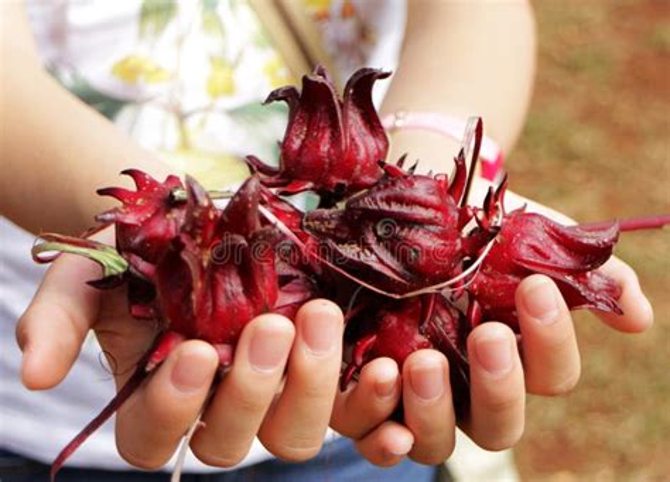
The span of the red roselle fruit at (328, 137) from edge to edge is 45 mm.
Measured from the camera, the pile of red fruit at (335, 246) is 508 mm away.
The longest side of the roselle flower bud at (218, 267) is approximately 52 mm.
